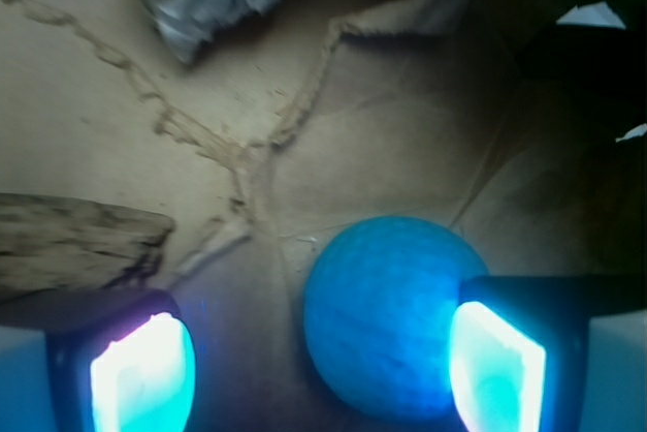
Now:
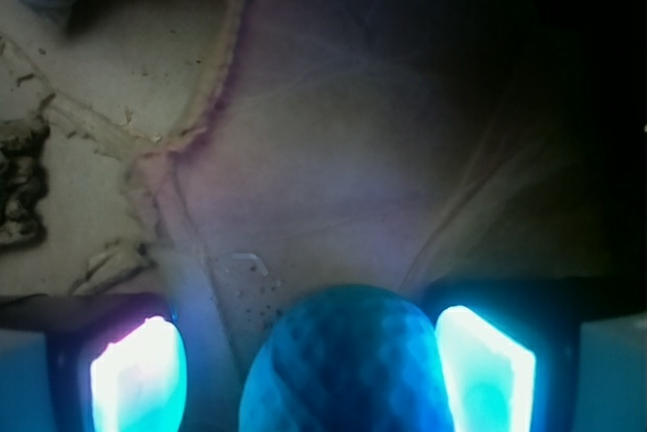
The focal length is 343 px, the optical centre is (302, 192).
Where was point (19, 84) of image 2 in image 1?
[143, 100]
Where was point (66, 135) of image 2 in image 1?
[176, 141]
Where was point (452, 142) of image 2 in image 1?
[462, 158]
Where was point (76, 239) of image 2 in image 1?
[180, 217]
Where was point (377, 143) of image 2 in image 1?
[406, 156]
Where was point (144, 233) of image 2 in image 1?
[234, 215]
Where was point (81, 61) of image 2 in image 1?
[191, 87]
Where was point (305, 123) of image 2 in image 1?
[354, 139]
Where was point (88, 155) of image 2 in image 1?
[193, 156]
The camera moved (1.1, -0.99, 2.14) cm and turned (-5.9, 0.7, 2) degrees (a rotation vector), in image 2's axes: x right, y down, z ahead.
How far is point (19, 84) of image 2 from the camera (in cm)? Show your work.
Match in image 1: (143, 100)
Lens distortion: too large to triangulate
Depth by eye ≈ 5.8 cm
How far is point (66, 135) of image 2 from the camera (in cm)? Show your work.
Match in image 1: (176, 141)
Lens distortion: too large to triangulate
Depth by eye ≈ 6.1 cm
